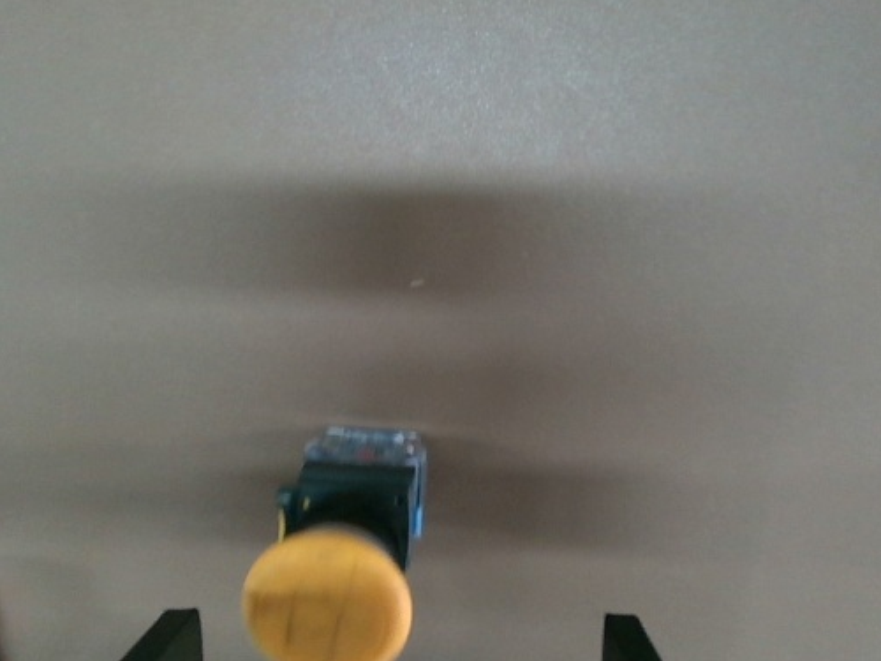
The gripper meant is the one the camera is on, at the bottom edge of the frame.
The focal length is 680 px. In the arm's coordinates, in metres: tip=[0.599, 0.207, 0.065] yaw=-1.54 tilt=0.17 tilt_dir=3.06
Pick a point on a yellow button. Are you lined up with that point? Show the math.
Yellow button: at (326, 596)
Spot straight below the gripper: (408, 631)
Gap right in the image ≈ -0.016 m
Gap up in the image ≈ 0.018 m
Image right, in the arm's axes = (cos(yaw), sin(yaw)) = (cos(-1.54), sin(-1.54)) = (0.031, -1.000)
Image up, in the arm's axes = (-sin(yaw), cos(yaw)) = (1.000, 0.031)
Move = gap right × image right + gap up × image up = -0.016 × (0.031, -1.000) + 0.018 × (1.000, 0.031) = (0.018, 0.017) m
New position = tip + move = (0.599, 0.207) + (0.018, 0.017) = (0.617, 0.224) m
Distance to move = √(0.018² + 0.017²) = 0.025 m
Lined up (within 0.02 m)? 0.025 ≥ 0.02, so no
